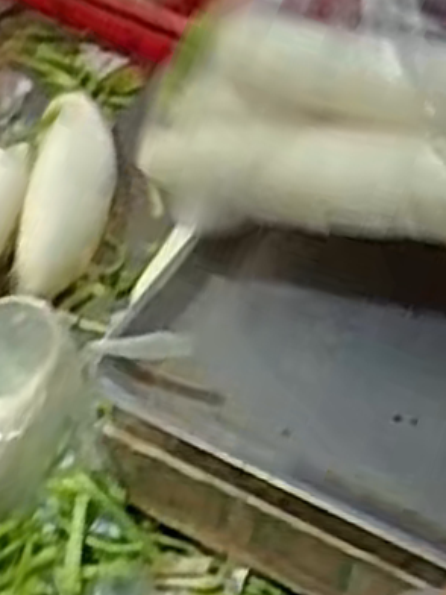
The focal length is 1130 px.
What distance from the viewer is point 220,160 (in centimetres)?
68.7

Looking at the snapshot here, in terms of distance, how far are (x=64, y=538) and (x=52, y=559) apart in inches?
0.62

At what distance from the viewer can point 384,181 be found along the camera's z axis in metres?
0.643

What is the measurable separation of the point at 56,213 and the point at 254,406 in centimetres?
26.1

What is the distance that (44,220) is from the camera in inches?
32.64

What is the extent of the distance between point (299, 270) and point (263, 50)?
5.45 inches

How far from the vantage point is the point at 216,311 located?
2.368 feet

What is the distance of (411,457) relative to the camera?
0.642 meters

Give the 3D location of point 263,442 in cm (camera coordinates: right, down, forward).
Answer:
(2.3, 8.3, 63.8)

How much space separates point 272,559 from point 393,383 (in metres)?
0.125

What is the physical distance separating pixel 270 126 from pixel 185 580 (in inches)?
10.93

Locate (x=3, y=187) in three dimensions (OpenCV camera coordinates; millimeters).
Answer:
(-164, -81, 852)

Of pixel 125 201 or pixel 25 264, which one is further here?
pixel 125 201

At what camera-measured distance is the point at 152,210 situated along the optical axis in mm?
911

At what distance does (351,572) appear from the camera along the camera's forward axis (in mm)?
621

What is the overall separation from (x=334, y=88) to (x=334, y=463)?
0.215m

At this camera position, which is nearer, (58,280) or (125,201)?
(58,280)

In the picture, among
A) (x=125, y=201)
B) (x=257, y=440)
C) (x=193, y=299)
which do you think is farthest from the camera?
(x=125, y=201)

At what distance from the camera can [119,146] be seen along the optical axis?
0.949 meters

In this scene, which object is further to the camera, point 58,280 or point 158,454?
point 58,280

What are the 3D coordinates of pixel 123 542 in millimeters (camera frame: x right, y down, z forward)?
(-60, 148, 672)

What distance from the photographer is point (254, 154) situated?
2.214 ft

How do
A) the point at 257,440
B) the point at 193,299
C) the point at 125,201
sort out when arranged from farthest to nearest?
the point at 125,201
the point at 193,299
the point at 257,440
